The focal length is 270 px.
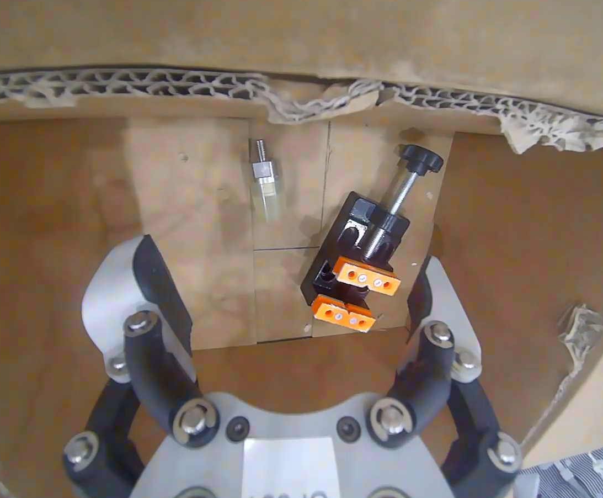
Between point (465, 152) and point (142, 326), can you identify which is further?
point (465, 152)

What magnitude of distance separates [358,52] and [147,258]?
98mm

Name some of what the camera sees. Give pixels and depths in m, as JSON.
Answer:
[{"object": "box", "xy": [517, 222], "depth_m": 0.175}, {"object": "clamp", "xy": [361, 267], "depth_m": 0.211}]

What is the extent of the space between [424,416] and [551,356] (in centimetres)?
15.4

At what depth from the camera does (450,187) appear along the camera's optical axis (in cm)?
23.4

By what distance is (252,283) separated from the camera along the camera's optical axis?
0.25m

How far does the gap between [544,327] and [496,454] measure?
5.44 inches

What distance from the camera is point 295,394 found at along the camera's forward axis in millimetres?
237

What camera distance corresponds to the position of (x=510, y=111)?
6.7 cm

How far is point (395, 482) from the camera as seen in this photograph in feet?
0.18

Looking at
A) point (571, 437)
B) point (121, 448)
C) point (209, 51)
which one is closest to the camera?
point (209, 51)

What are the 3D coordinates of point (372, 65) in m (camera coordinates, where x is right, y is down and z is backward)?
(0.013, -0.035, -0.048)

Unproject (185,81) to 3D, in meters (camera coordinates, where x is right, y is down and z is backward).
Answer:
(-0.022, -0.032, -0.049)

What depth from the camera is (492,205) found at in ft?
0.64

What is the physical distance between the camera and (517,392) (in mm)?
178

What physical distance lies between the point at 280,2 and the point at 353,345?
299 mm

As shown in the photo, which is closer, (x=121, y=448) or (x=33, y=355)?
(x=121, y=448)

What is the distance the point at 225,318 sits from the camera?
26.4cm
